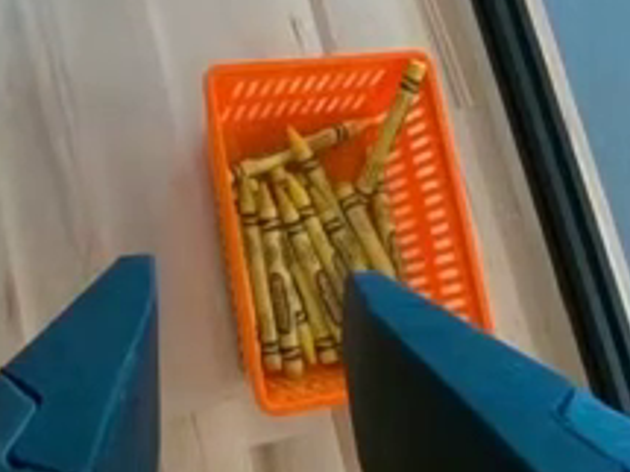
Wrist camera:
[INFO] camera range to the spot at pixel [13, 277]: 0.424 metres
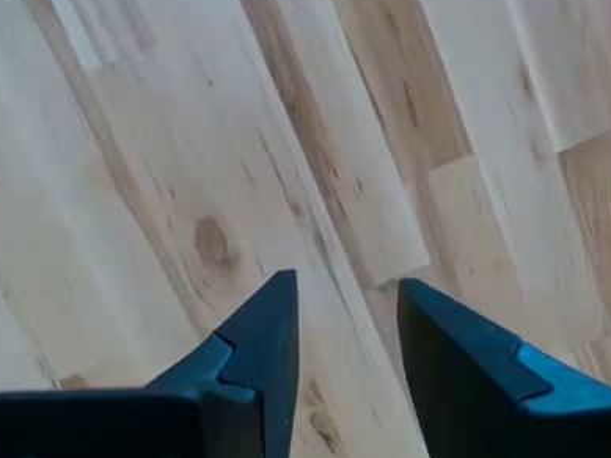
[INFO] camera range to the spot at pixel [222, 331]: 0.077 metres
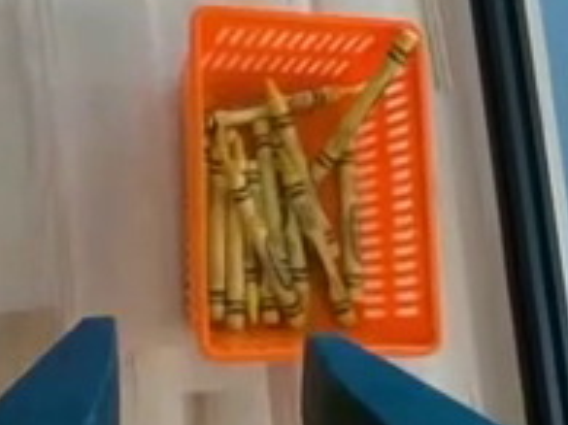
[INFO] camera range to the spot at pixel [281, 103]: 0.458 metres
